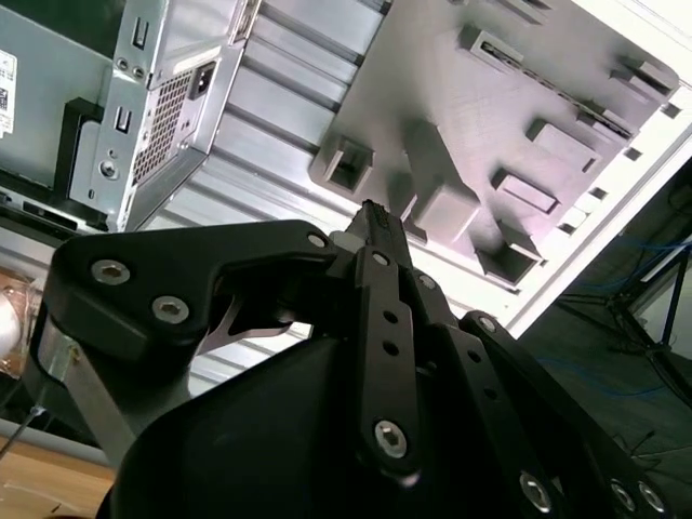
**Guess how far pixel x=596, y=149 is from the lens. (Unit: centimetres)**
Approx. 34.5 cm

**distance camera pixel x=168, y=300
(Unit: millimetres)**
Approx. 77 mm

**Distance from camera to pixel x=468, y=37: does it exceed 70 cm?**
No

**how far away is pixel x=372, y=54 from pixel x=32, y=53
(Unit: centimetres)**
Approx. 21.4 cm

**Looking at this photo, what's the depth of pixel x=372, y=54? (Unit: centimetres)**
Approx. 31.6 cm

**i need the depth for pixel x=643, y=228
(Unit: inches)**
Approx. 47.8 in

